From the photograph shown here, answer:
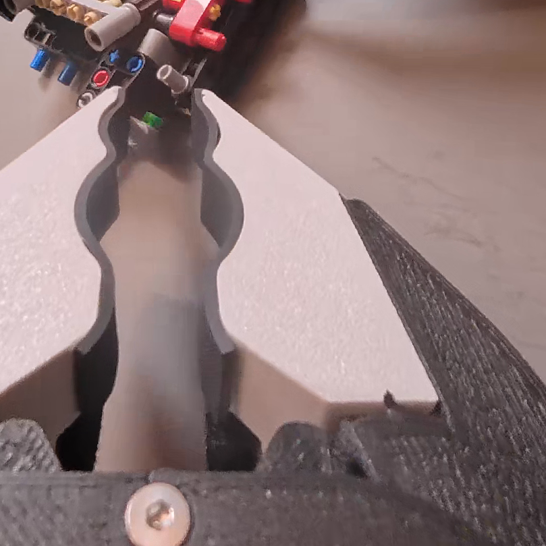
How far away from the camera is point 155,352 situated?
16.0 centimetres

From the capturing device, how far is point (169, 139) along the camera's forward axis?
166 mm

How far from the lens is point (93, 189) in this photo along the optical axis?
9.3 cm

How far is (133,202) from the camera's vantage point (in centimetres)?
16.7

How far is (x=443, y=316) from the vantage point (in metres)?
0.08

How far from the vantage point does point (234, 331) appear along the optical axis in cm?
7.6

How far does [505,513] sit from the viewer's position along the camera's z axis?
67 mm

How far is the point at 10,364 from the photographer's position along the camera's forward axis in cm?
6.7
